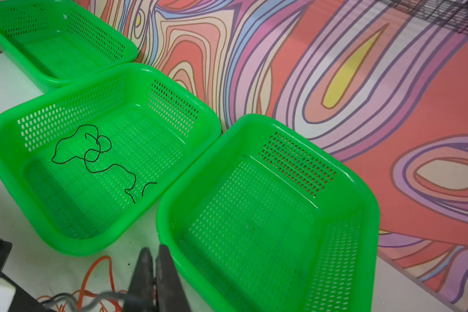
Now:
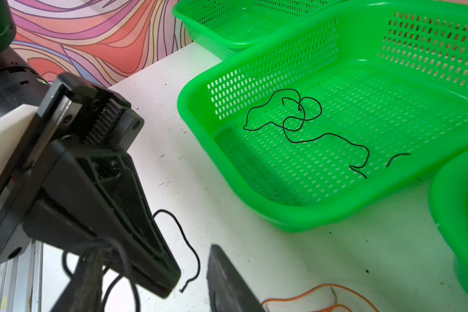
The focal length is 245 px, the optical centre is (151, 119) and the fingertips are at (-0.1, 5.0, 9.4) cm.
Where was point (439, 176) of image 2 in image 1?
[161, 201]
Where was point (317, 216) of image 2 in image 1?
[102, 241]
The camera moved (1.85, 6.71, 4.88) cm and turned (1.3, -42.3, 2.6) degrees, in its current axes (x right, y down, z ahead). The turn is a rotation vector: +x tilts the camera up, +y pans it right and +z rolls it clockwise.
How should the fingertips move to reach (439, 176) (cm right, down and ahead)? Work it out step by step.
Same point in image 1: (161, 201)
Lens distortion: small, but non-square pixels can throw off triangulation
Depth ~ 19.1 cm
Right of the camera ~ 22.5 cm
Down from the camera ~ 4.2 cm
Offset = (right, down, depth) - fingertips = (22.5, 4.2, 19.1) - (-0.1, 5.0, 9.4) = (22.6, -0.8, 9.7) cm
Between the fingers? no
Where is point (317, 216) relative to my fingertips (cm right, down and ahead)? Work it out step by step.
Same point in image 1: (102, 241)
Lens distortion: small, but non-square pixels can throw off triangulation
Depth ~ 20.1 cm
Right of the camera ~ 13.7 cm
Down from the camera ~ 7.5 cm
Offset = (right, down, depth) - fingertips = (13.7, 7.5, 20.1) - (-0.1, 5.0, 9.4) = (13.8, 2.5, 10.7) cm
Between the fingers? no
